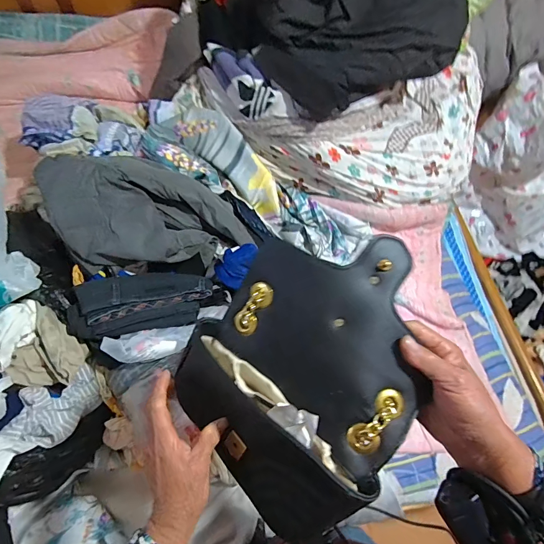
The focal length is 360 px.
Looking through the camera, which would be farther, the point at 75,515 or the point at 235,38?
the point at 235,38

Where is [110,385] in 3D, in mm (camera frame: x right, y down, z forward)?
(-339, 239, 726)

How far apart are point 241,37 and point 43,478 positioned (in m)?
1.063

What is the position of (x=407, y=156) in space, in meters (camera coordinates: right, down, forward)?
(0.338, -0.286, 0.936)

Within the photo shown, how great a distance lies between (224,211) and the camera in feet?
2.699

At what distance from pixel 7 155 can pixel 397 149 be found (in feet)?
3.987

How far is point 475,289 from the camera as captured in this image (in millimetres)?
1001

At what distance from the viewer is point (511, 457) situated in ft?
0.965

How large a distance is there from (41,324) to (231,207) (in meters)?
0.469

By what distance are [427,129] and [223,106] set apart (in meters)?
0.529

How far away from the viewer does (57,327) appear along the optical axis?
684 millimetres

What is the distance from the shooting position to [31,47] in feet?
4.503

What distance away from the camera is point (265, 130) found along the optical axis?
0.944 meters

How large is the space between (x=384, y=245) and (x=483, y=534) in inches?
10.29

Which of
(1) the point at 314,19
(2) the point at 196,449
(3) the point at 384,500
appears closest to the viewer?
(2) the point at 196,449

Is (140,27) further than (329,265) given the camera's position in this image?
Yes

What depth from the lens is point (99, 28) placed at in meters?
1.385

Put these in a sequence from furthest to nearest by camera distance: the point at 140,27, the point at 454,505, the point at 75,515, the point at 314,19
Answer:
the point at 140,27 > the point at 314,19 > the point at 75,515 > the point at 454,505

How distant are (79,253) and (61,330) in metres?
0.171

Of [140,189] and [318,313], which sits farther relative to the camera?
[140,189]

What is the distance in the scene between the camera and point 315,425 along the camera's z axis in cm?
31.3

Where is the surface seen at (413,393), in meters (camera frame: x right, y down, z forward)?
(0.126, 0.110, 0.319)

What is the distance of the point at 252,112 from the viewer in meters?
0.929
